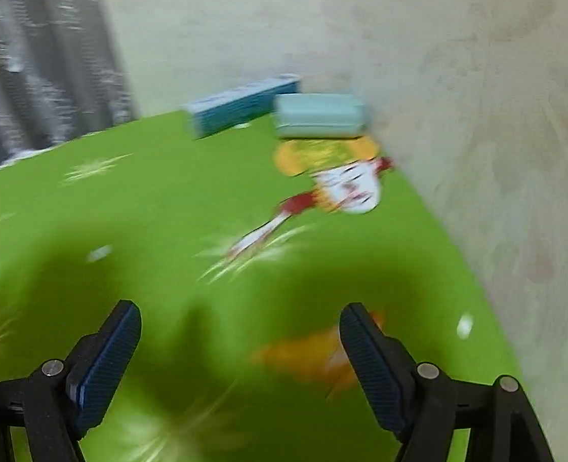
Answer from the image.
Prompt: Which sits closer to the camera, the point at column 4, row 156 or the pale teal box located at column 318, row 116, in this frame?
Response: pale teal box located at column 318, row 116

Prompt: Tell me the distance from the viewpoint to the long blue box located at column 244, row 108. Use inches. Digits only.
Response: 10.7

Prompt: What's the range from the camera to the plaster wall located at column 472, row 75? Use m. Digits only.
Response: 0.132

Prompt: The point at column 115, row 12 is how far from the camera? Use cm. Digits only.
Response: 22.8

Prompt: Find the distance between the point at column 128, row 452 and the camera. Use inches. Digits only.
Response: 4.0

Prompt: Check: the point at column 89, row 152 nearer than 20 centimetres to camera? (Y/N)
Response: N

